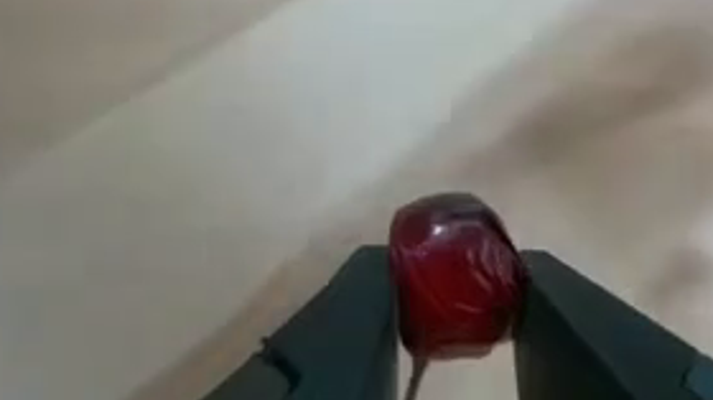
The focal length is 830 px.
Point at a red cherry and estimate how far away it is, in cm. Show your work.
Location: (457, 261)
Edge pixels: (452, 193), (465, 356)
Apparent span = √((465 − 452)² + (356 − 193)²) = 164 px
Real span ≈ 2.0 cm
Distance = focal length × real span ÷ apparent span = 830 × 2.0 ÷ 164 = 10.1 cm
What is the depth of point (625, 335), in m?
0.08
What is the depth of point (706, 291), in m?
0.18
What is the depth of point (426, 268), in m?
0.10
